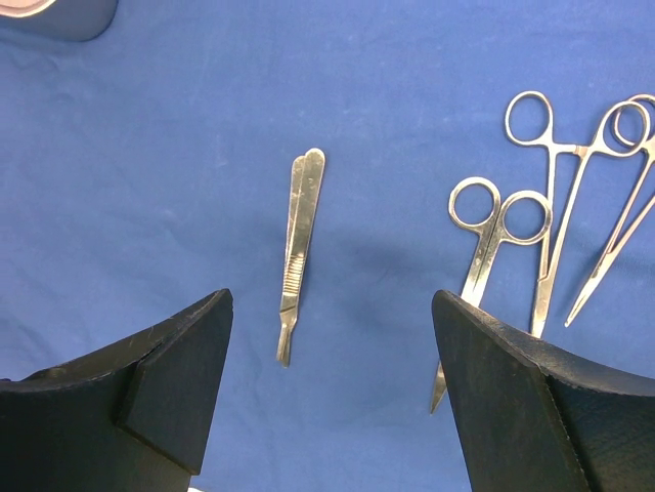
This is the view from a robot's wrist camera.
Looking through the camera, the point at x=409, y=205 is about 22 centimeters away.
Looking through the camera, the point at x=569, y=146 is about 21 centimeters away.
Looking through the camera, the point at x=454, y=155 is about 22 centimeters away.
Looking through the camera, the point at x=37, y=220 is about 25 centimeters away.
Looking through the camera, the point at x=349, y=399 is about 24 centimeters away.
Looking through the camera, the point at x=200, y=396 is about 11 centimeters away.
